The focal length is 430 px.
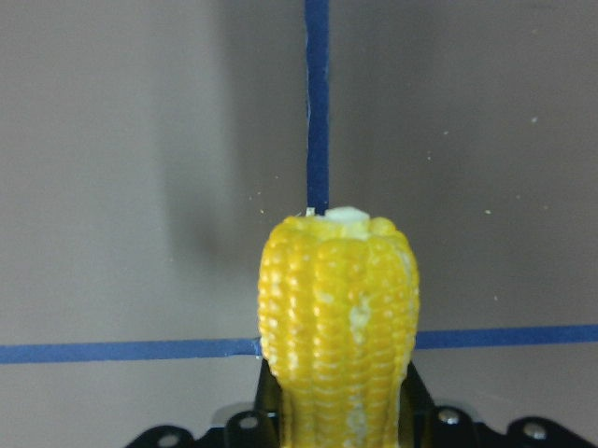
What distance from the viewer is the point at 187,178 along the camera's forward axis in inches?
7.78

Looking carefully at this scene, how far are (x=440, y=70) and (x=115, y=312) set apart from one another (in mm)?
188

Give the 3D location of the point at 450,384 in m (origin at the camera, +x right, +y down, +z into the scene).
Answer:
(0.077, 0.082, 0.224)

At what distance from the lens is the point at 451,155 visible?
0.20 metres

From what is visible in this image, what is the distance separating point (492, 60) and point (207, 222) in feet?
0.48

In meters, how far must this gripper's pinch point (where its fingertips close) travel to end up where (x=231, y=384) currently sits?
0.08

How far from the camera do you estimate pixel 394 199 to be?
0.20m

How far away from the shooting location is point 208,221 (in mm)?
202

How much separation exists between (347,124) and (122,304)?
13.6 cm

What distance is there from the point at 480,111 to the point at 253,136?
103 millimetres

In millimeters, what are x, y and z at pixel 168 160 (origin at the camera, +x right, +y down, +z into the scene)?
(-60, -30, 195)

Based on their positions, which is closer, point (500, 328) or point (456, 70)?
point (456, 70)

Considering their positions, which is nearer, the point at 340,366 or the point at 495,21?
the point at 340,366

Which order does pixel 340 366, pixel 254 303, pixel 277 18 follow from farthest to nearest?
pixel 254 303 > pixel 277 18 > pixel 340 366

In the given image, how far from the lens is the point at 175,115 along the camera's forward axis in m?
0.19

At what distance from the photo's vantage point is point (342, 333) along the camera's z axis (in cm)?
11.5

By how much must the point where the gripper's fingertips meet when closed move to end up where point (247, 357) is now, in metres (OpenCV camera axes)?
(-0.040, 0.009, 0.057)

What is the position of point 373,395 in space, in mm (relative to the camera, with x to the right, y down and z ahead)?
(20, 48, 122)

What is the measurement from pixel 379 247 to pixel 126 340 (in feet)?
0.50

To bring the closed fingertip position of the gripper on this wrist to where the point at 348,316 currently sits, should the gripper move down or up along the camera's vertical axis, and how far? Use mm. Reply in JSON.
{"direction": "up", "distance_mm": 33}

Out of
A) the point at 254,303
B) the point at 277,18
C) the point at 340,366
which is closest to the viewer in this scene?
the point at 340,366

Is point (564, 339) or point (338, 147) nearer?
point (338, 147)

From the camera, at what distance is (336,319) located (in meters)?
0.11

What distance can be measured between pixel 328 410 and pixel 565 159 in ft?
0.53

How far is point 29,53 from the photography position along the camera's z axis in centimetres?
18.4

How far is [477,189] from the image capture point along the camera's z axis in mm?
203

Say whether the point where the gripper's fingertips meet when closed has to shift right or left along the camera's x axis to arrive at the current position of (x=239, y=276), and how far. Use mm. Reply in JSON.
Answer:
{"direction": "left", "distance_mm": 42}
